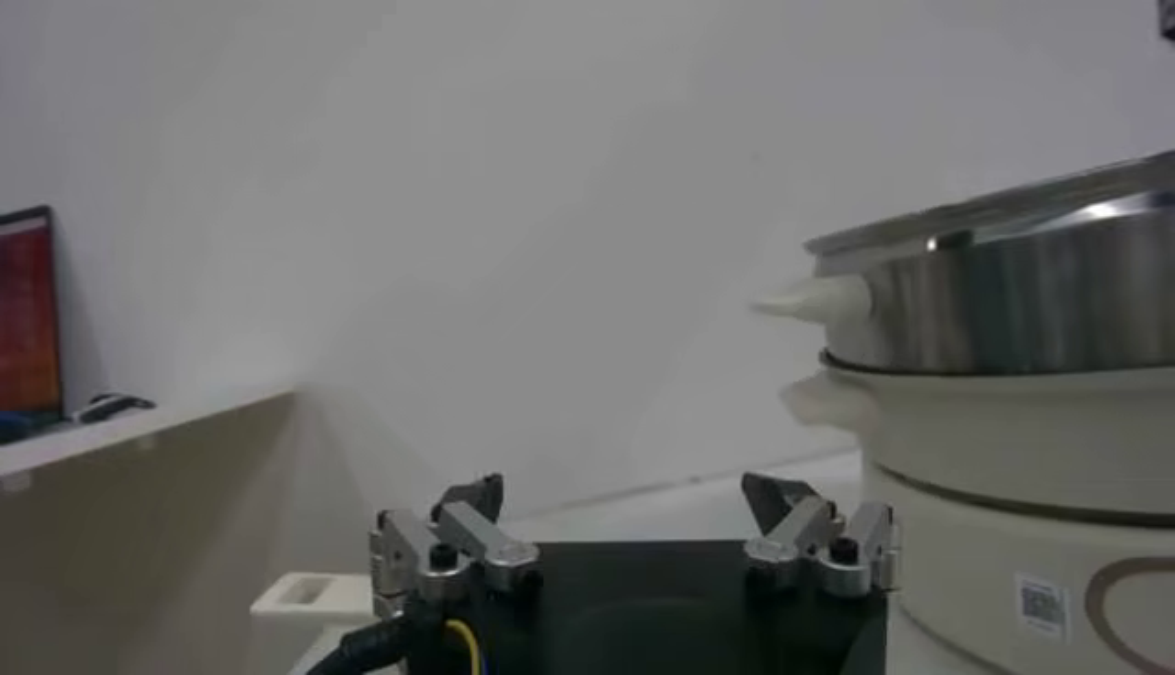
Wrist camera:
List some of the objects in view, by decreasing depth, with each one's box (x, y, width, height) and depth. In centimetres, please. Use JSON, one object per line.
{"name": "white plastic handle", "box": [250, 572, 123, 53], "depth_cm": 34.7}
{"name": "white plastic handle", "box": [780, 371, 98, 64], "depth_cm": 32.5}
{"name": "white plastic handle", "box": [753, 275, 119, 50], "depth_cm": 29.4}
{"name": "white electric steamer pot", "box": [756, 154, 419, 521], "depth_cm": 23.8}

